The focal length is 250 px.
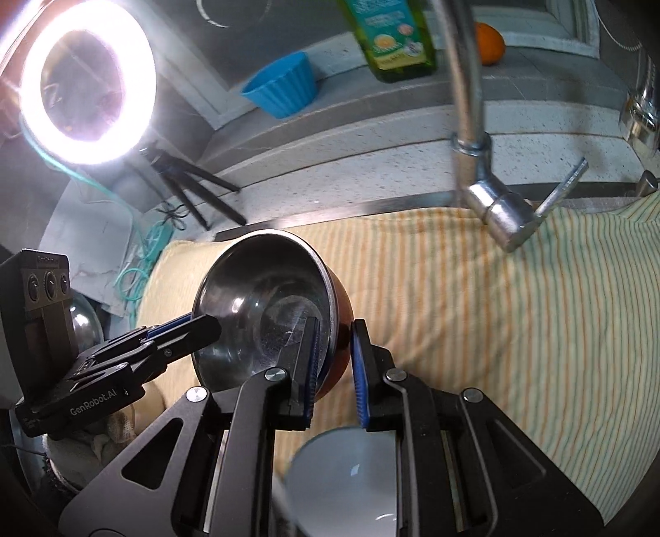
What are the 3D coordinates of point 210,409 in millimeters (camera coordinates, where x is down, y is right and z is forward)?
(44, -36, 61)

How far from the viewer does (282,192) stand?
1.255 ft

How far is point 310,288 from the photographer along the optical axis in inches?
6.49

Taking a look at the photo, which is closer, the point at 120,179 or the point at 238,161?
the point at 238,161

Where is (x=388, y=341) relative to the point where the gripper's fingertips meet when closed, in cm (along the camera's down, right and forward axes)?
(2.6, 4.4, 6.1)

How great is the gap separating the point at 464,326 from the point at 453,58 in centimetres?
18.0

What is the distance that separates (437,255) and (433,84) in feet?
0.684

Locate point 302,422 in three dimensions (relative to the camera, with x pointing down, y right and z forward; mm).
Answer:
(48, -8, 65)

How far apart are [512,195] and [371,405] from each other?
0.174 m

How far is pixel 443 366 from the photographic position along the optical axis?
0.536 feet

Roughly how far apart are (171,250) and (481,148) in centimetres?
50.6

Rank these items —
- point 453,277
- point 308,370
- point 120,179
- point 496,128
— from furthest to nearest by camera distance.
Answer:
1. point 120,179
2. point 496,128
3. point 453,277
4. point 308,370

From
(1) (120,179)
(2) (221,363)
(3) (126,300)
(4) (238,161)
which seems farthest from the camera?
(3) (126,300)

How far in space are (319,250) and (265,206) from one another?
17.4 cm

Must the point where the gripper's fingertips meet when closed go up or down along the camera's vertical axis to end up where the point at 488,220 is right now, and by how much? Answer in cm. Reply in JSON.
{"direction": "up", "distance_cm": 6.8}

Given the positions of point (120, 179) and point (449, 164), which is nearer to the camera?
point (449, 164)

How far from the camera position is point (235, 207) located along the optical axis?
1.398 ft

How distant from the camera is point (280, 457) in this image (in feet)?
0.595

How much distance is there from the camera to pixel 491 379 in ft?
0.470

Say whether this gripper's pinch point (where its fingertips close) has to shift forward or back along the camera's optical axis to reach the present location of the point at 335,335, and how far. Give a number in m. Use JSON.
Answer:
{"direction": "back", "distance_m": 0.021}

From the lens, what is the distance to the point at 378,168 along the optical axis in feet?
1.040

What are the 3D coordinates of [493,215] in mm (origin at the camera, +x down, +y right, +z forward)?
(-34, 120, 160)

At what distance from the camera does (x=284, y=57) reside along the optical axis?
1.054 ft

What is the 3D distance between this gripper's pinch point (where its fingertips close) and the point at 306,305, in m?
0.040

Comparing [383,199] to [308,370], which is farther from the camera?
[383,199]

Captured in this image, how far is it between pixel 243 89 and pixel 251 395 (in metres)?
0.394

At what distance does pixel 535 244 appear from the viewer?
0.524 ft
